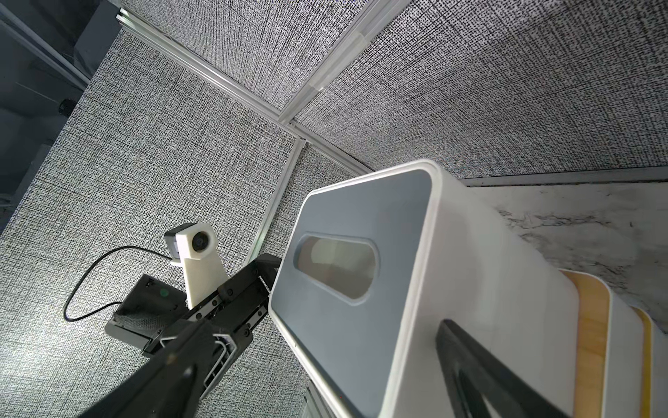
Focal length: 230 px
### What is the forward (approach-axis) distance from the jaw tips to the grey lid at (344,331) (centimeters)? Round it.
2 cm.

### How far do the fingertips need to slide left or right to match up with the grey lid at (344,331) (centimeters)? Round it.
1 cm to the right.

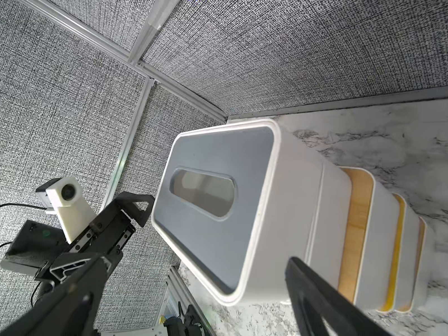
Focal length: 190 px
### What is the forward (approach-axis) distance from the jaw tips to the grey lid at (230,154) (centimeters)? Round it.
9 cm.

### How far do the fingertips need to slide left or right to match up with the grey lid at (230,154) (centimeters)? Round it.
3 cm to the right.

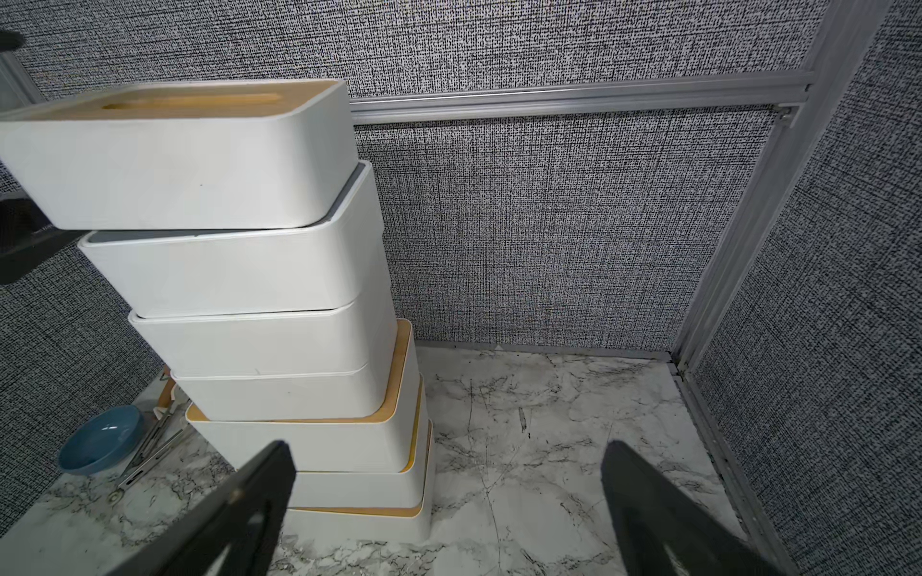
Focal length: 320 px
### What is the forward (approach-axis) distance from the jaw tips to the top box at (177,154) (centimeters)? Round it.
12 cm.

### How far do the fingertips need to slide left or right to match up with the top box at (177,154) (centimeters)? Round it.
15 cm to the left.

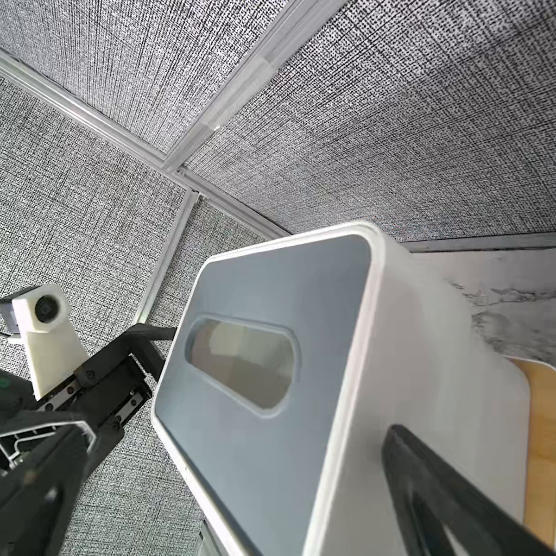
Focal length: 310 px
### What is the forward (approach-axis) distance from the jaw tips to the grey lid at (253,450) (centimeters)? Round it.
2 cm.

